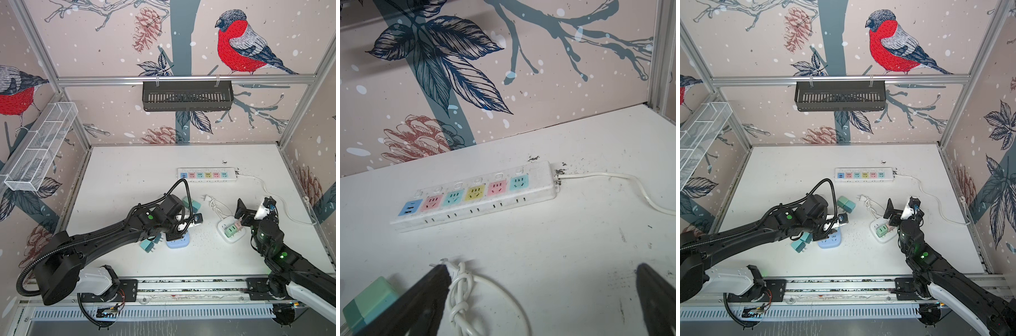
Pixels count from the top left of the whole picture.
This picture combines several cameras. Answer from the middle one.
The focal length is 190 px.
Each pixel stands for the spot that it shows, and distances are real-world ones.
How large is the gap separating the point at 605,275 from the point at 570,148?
0.28 m

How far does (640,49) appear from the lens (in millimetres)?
447

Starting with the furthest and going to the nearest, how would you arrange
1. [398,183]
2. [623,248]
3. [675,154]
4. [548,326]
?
[398,183], [675,154], [623,248], [548,326]

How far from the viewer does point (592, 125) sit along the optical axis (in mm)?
475

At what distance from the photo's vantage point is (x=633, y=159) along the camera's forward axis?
0.33 m

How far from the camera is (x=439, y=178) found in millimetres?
509

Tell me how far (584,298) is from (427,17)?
61.4 cm

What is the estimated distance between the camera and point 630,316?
0.17 m

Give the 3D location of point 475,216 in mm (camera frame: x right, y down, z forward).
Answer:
(-55, 82, 358)

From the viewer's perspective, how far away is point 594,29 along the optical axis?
44.3 cm

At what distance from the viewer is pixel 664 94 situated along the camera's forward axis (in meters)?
0.46

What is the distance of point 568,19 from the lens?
442 millimetres

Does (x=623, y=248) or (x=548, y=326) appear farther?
(x=623, y=248)

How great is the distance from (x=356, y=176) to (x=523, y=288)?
0.65m

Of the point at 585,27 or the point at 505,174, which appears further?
the point at 585,27

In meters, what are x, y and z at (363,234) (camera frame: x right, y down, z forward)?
(-0.276, 0.122, 0.432)

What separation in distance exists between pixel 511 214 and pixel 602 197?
159 mm
